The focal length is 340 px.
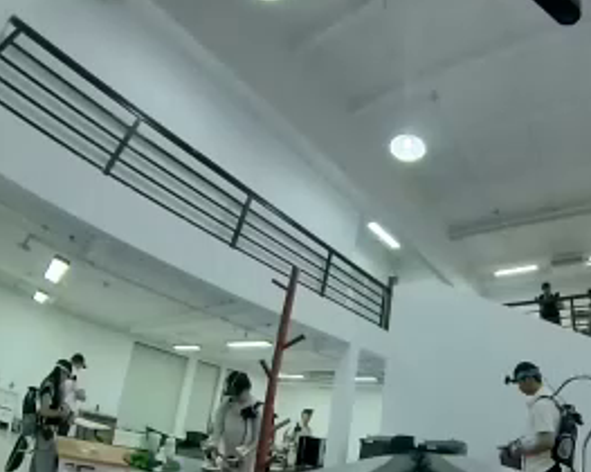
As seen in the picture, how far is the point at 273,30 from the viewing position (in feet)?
16.237

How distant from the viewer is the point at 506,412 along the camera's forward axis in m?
3.448

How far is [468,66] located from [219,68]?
11.568ft

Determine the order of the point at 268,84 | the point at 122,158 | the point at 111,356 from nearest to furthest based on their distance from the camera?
the point at 122,158 < the point at 268,84 < the point at 111,356

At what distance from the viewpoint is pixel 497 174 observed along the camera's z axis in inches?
222.88

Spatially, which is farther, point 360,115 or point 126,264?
point 360,115

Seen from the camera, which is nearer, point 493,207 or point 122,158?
point 122,158

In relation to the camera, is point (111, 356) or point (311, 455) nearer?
point (311, 455)

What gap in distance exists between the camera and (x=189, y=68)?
4.663 m

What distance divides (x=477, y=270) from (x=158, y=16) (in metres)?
8.748

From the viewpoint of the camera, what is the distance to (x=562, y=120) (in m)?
4.313

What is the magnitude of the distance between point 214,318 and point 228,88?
3.336 meters

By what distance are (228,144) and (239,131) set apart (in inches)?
13.67

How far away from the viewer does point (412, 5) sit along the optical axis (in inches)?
159.14

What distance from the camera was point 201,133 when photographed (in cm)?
455.8

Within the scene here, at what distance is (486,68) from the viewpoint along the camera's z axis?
14.041 ft

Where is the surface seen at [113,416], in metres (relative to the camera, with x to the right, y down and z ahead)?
(-4.286, 3.759, 7.030)

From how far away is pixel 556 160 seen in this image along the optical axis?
4907 mm

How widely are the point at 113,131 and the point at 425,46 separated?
4079 millimetres

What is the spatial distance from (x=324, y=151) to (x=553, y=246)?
5921mm

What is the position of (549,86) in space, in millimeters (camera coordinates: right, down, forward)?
(3575, -2454, 4027)

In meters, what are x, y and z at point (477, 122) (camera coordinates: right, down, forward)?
(2.868, -2.003, 5.025)

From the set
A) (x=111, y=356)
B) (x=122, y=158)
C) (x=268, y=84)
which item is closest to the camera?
(x=122, y=158)
